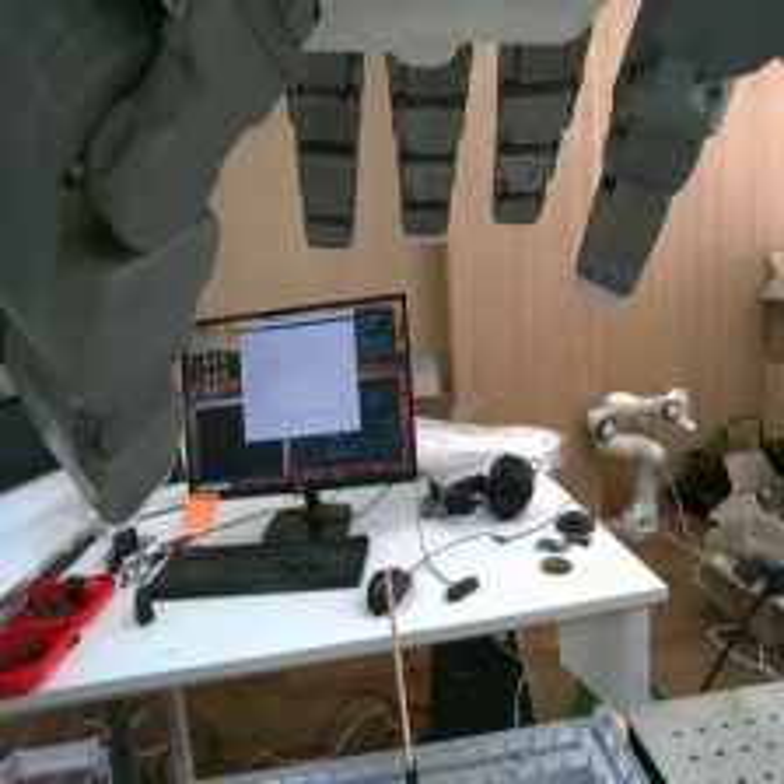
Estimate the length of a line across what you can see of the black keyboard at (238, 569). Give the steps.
Real size ~ 43.2 cm
Edge pixels: (154, 575), (360, 561)
Apparent size = sqrt((360 - 154)**2 + (575 - 561)**2) = 206 px
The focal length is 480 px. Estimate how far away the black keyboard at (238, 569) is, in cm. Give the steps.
Depth = focal length * real size / apparent size = 480 * 43.2 / 206 = 100.7 cm
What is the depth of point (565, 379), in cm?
268.7
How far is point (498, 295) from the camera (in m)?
2.62
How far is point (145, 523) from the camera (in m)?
1.28
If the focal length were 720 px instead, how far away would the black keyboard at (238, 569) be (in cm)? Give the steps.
Depth = focal length * real size / apparent size = 720 * 43.2 / 206 = 151.0 cm
